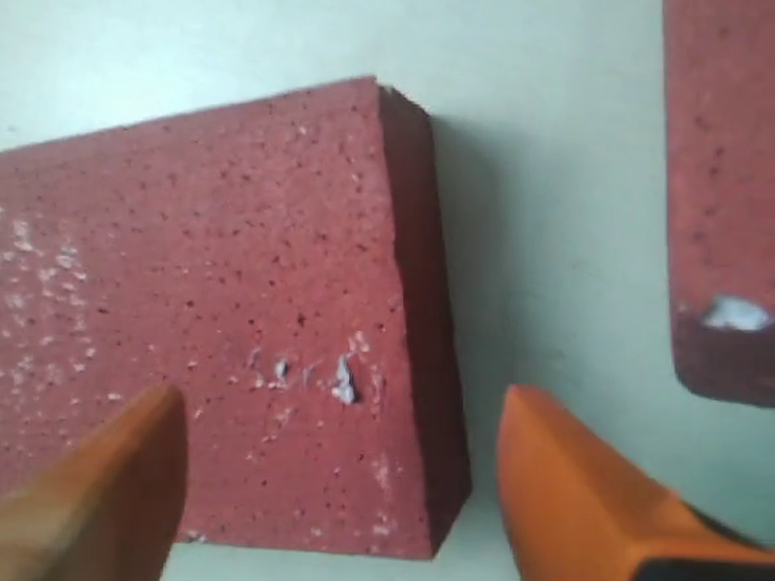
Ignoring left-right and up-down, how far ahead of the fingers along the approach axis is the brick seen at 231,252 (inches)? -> roughly 2.4 inches
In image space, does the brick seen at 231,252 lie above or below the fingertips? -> above
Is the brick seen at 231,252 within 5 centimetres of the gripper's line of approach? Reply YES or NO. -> YES
